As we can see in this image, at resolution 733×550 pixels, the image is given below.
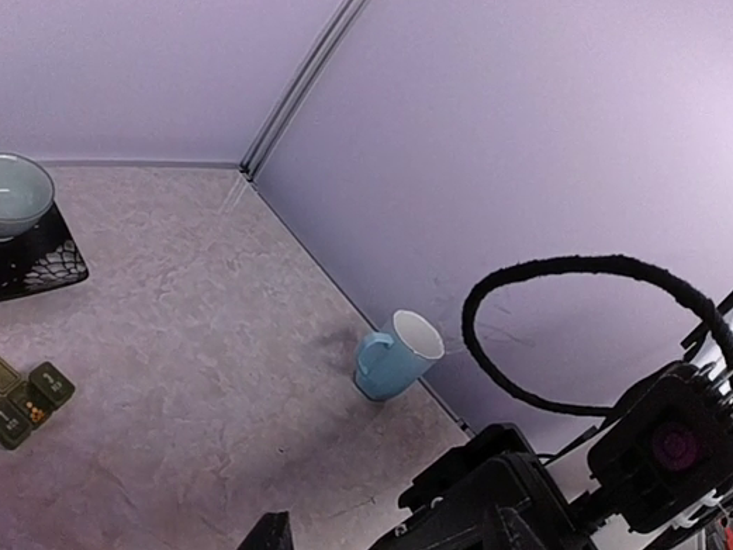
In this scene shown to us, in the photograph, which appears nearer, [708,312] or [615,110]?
[708,312]

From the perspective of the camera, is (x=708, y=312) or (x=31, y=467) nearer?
(x=708, y=312)

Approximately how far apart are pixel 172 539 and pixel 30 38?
594 millimetres

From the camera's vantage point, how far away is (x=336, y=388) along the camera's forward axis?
25.07 inches

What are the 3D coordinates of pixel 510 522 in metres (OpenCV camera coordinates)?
(0.026, 0.046, 0.081)

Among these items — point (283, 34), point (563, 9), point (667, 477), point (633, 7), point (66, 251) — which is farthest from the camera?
point (283, 34)

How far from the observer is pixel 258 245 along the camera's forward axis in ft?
2.546

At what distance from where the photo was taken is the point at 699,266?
58.6cm

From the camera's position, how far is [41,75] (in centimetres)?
52.8

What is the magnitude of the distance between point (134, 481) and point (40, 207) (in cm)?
31.1

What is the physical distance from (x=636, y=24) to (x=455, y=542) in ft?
2.397

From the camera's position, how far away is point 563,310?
2.316 feet

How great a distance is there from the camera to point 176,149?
818mm

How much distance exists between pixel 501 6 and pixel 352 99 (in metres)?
0.314

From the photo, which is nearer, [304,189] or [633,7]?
[633,7]

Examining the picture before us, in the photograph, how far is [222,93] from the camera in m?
0.801

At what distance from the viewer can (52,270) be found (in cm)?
47.6

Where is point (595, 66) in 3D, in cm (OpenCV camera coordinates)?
(33.2, -30.6, 62.9)

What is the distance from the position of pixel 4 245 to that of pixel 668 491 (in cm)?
60.8

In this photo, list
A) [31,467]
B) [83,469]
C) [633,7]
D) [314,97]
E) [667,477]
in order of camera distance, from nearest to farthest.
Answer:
[667,477]
[31,467]
[83,469]
[633,7]
[314,97]

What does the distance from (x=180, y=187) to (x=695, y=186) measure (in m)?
0.780

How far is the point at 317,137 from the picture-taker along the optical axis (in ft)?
3.011

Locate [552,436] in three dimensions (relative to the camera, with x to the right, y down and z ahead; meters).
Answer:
(0.299, 0.261, 0.735)
